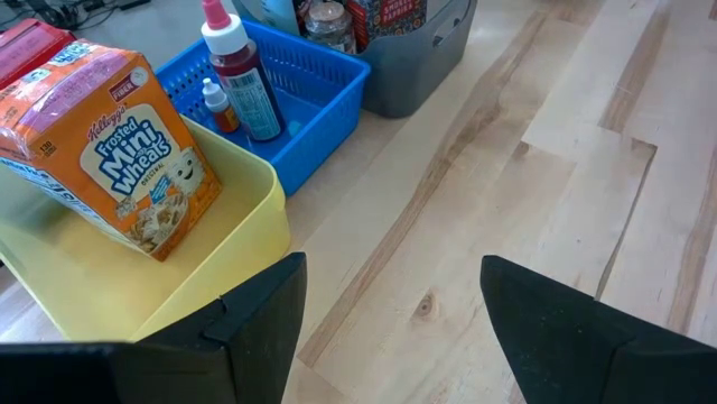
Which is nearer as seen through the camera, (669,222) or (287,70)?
(669,222)

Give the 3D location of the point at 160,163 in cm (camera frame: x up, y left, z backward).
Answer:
(2.6, 12.4, -22.2)

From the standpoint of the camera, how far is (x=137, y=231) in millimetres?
223

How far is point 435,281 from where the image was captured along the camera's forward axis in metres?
0.230

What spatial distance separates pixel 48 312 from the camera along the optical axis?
0.548 feet

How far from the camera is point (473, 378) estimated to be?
19.8cm

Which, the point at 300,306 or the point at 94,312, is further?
the point at 94,312

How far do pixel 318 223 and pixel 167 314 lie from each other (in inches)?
4.55

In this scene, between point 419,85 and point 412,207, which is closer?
point 412,207

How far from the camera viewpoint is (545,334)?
0.247 ft

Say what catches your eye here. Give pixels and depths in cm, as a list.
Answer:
- orange cereal box (118, 157): 19.6 cm
- yellow tray (242, 242): 19.5 cm

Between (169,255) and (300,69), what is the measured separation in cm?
17.9

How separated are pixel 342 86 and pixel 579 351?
0.258 meters

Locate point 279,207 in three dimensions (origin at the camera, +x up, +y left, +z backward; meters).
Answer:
(-0.001, 0.047, -0.209)

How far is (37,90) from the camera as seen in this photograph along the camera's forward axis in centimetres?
16.7

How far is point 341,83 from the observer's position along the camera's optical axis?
0.934 feet

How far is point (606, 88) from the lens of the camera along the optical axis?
0.305 m

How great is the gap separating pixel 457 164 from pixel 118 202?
226 millimetres
